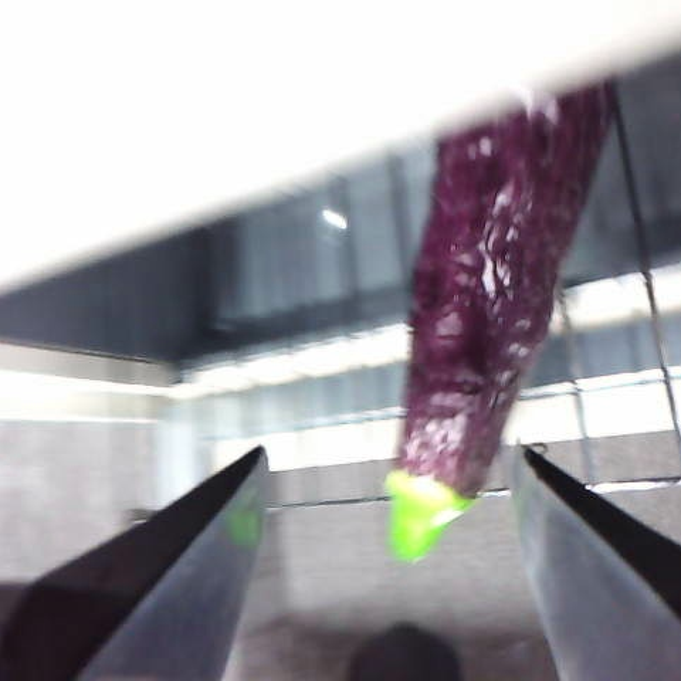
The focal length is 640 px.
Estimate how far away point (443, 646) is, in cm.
26.0
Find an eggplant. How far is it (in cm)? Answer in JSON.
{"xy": [491, 304], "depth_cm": 14.9}
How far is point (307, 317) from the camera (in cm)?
29.1
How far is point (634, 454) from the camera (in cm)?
23.5
